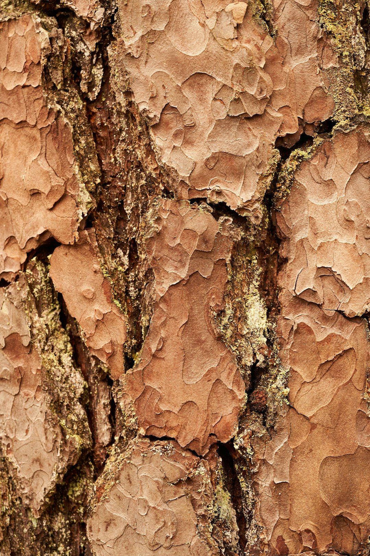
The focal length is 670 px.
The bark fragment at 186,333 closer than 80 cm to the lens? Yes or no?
yes
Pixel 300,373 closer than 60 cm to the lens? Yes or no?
yes
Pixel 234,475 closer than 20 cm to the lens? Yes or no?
no
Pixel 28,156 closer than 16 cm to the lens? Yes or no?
no
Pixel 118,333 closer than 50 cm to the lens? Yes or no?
yes
